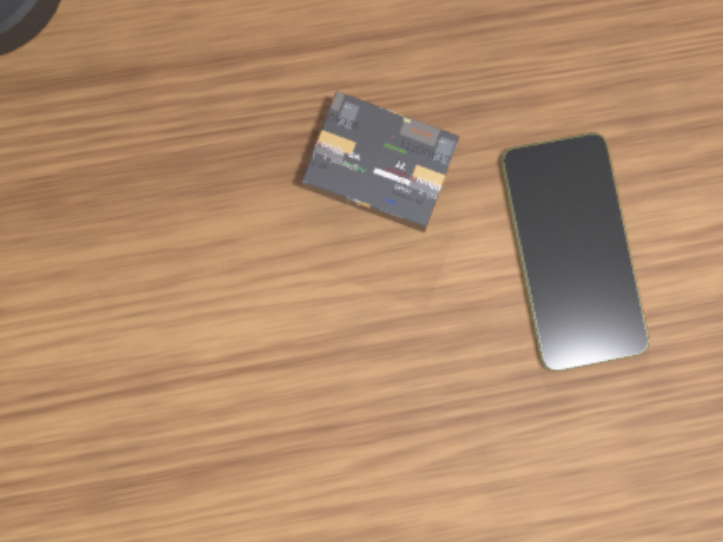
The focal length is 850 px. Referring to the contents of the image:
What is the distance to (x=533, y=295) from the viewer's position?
586 millimetres

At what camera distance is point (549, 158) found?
0.60 meters

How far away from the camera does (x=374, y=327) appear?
59.5cm

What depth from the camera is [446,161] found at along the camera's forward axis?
57.8 cm

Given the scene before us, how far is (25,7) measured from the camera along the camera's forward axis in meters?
0.59

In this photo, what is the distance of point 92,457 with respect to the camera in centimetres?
59.2

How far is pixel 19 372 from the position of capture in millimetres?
599

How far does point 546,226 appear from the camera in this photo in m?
0.59

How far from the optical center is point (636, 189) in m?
0.60
